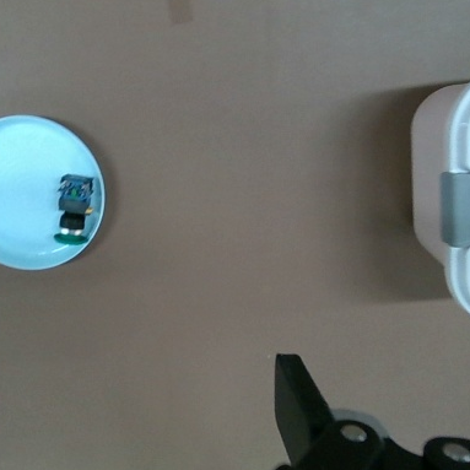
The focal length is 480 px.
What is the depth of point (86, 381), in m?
0.617
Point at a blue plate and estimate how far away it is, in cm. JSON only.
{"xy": [9, 167], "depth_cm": 56.6}
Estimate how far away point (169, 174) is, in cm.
55.9
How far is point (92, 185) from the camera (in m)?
0.552
